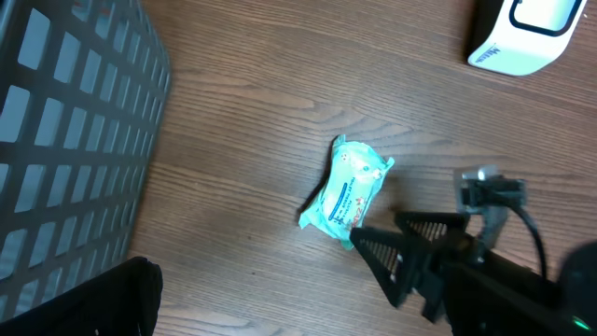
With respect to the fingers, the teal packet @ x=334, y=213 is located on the right.
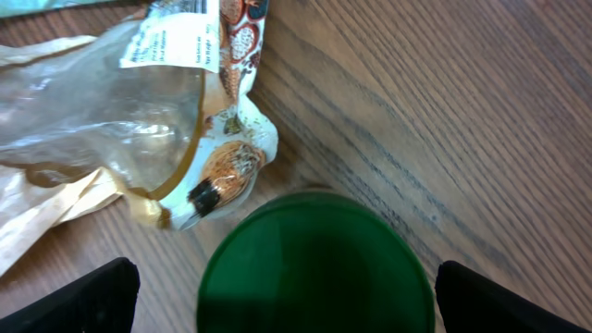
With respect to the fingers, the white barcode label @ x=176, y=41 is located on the left.
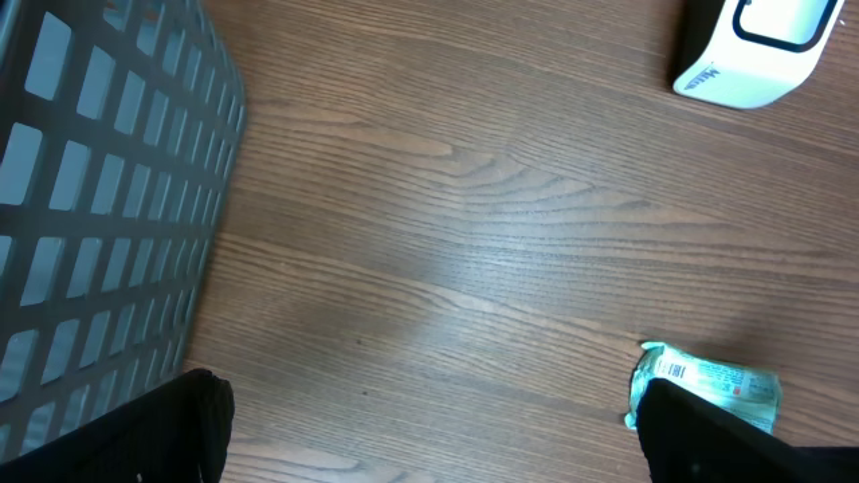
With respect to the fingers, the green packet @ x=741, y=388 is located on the right.
